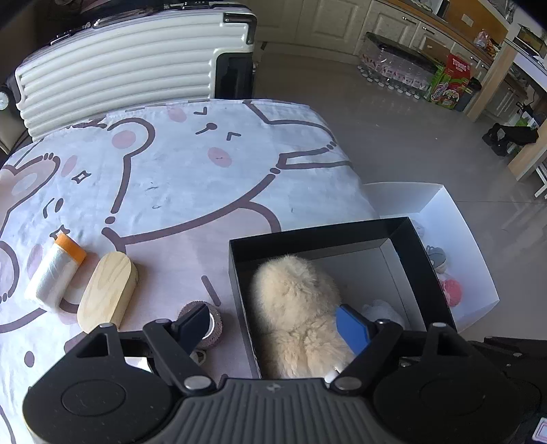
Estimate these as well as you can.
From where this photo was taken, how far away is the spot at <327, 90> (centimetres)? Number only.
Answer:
87.2
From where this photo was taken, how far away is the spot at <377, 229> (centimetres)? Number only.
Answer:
26.7
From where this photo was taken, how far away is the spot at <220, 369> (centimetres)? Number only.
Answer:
22.0
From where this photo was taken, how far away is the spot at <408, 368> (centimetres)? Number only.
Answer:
6.2
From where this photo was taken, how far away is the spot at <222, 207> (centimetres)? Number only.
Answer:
30.6
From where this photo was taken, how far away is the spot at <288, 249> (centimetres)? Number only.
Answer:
24.4
